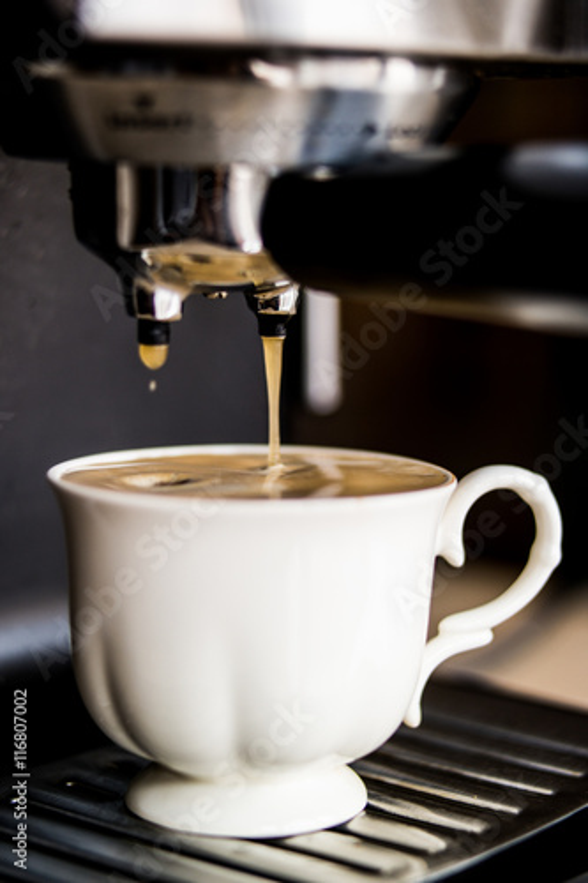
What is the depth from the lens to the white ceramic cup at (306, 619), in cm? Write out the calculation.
Edge pixels: (67, 558), (562, 558)
True size parallel to the image plane ≈ 9.9 cm
Apparent size = 562 - 67 = 495 px
Focal length ≈ 2400 px
Depth = focal length * true size / apparent size = 2400 * 9.9 / 495 = 48.0 cm
